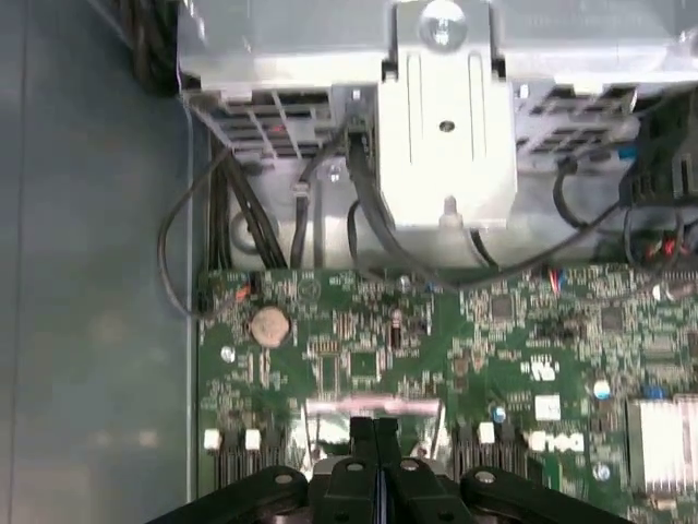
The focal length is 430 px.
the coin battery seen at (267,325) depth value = 8.9 inches
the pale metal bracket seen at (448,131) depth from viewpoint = 6.0 inches
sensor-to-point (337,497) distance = 3.6 inches
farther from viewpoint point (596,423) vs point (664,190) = Point (596,423)
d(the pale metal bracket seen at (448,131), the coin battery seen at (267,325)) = 5.2 inches
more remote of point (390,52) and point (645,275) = Point (645,275)
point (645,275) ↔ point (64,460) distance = 10.5 inches
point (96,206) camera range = 5.7 inches
